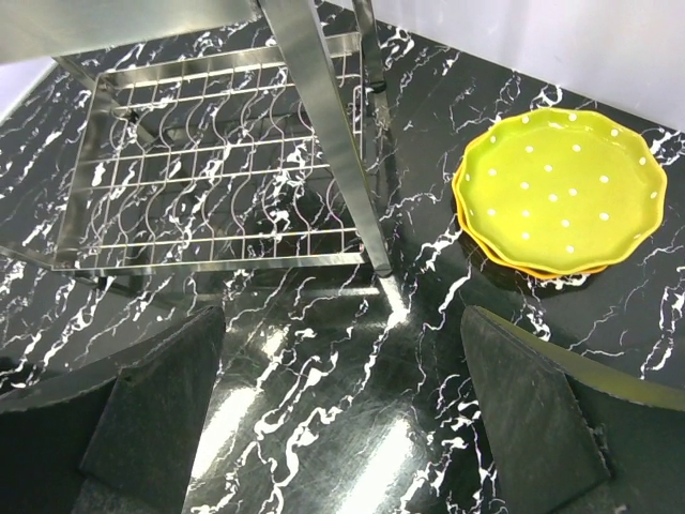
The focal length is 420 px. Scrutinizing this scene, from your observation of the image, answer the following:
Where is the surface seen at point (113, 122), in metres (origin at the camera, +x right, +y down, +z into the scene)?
(-0.333, -0.199, 0.594)

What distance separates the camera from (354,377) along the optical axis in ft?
1.46

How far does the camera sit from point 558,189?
0.44m

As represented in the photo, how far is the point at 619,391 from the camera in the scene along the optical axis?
0.07 m

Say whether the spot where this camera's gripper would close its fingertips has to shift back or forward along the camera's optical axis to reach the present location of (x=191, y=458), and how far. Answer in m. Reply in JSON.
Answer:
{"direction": "back", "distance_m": 0.031}

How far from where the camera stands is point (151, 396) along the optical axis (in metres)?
0.09

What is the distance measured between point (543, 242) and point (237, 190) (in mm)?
373

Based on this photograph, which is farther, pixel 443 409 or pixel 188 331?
pixel 443 409

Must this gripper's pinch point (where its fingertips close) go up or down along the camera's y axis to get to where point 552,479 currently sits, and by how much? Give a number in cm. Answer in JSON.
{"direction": "down", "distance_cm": 2.5}

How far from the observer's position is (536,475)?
92 mm

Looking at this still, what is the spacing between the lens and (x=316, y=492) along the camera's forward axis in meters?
0.42

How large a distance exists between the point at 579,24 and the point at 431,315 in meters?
0.34

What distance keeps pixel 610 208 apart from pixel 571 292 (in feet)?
0.30

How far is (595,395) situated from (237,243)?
489mm

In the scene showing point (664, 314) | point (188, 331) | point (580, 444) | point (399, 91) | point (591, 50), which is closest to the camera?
point (580, 444)

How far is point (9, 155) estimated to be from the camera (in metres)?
0.66

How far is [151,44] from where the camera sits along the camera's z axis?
674 millimetres

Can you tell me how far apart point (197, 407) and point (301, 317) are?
0.35 metres

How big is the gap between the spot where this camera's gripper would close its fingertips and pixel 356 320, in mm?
317

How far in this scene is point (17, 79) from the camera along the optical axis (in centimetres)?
71.1

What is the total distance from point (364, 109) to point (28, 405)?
53.6 centimetres

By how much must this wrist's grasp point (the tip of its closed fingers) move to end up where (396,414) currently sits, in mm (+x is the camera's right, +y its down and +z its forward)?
(52, 136, 275)

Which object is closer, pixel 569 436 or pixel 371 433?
pixel 569 436

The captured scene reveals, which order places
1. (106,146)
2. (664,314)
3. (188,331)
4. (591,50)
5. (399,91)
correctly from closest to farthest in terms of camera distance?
(188,331)
(664,314)
(591,50)
(399,91)
(106,146)

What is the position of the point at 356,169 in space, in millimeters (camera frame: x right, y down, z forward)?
(7, -61, 277)

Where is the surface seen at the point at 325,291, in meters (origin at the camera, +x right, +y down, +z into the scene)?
(-0.024, 0.035, 0.481)

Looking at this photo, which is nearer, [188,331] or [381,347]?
[188,331]
